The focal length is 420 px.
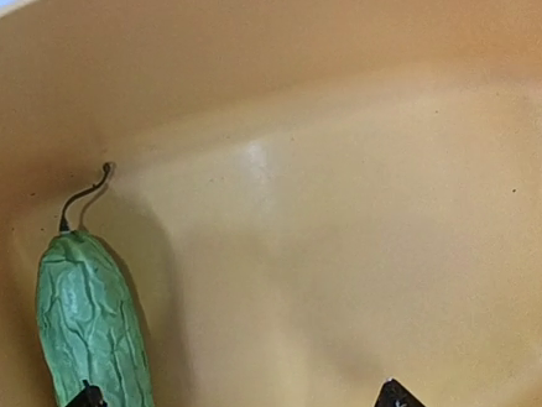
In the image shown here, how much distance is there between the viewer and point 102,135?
13.7 cm

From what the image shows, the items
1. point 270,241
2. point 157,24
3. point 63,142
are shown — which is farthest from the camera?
point 270,241

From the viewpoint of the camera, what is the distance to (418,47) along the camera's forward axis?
0.14 m

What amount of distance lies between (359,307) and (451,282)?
48 mm

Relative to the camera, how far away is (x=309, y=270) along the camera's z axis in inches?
7.12

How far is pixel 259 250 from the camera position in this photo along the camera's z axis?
178mm

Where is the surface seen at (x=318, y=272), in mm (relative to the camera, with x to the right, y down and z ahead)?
(21, 30, 181)

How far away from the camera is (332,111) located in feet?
0.57

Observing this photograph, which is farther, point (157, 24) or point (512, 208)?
point (512, 208)

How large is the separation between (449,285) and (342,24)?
137mm

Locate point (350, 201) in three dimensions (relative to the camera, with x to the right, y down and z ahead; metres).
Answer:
(0.035, -0.001, 0.181)

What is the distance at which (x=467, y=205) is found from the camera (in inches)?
7.37

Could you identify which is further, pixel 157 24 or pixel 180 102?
pixel 180 102

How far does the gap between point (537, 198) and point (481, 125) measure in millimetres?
52

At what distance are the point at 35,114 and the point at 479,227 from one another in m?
0.19

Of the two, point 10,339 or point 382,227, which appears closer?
point 10,339

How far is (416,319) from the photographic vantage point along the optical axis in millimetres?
188

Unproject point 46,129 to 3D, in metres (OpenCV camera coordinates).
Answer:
(-0.064, -0.021, 0.108)

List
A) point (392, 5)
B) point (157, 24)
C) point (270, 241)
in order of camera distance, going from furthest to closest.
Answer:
point (270, 241) > point (392, 5) > point (157, 24)

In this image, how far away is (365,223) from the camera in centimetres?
18.2

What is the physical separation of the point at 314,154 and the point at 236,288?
6.6 centimetres

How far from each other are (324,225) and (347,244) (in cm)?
1.3

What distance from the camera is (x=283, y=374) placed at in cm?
18.2
